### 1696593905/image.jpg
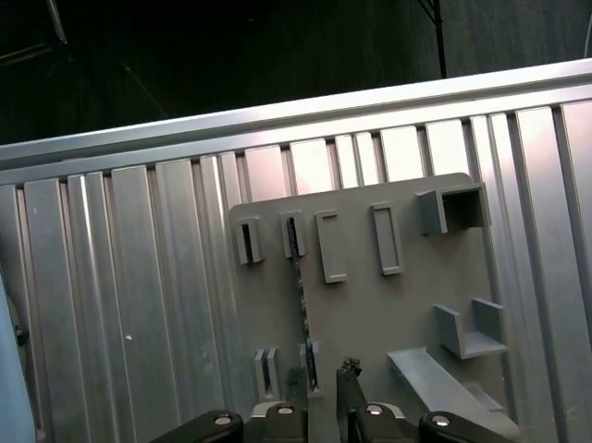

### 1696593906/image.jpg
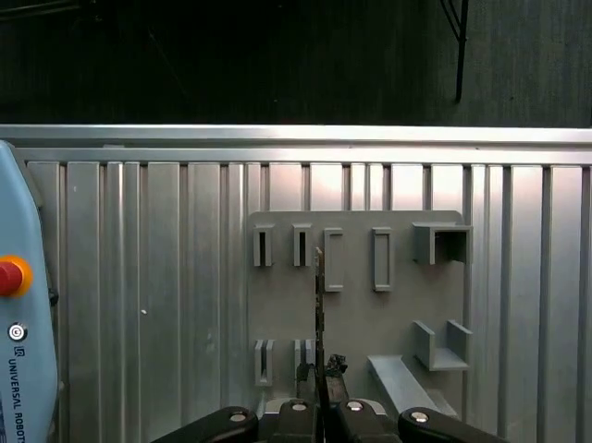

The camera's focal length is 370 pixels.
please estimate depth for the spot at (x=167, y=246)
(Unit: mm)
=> 357mm
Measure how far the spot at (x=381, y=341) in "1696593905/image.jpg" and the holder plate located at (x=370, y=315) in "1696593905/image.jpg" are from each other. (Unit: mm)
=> 24mm
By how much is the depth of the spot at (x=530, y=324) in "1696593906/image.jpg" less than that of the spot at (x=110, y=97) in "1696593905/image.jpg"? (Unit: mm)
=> 797mm
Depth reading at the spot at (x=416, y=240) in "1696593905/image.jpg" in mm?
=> 309mm
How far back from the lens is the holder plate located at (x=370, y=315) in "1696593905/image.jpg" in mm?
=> 308mm
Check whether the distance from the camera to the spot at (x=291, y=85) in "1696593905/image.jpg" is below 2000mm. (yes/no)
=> yes
